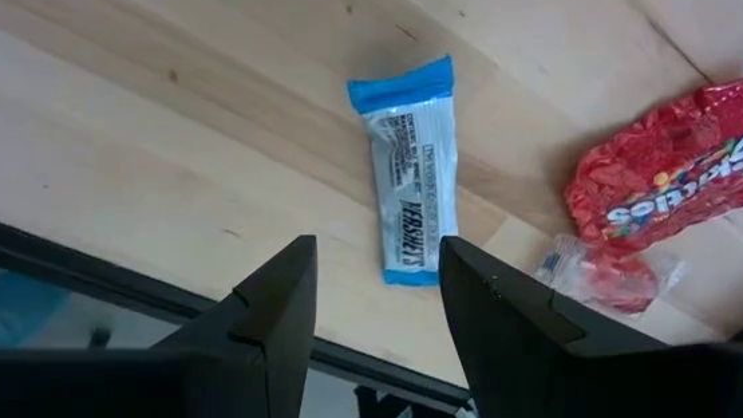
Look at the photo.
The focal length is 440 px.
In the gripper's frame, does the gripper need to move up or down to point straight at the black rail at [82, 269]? down
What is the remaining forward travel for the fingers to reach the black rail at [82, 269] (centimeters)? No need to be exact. roughly 5 centimeters
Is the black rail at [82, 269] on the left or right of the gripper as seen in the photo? left
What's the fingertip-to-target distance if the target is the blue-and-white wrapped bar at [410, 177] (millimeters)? roughly 47 millimeters
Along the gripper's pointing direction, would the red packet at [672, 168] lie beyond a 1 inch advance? yes
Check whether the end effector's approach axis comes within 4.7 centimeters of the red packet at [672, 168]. no
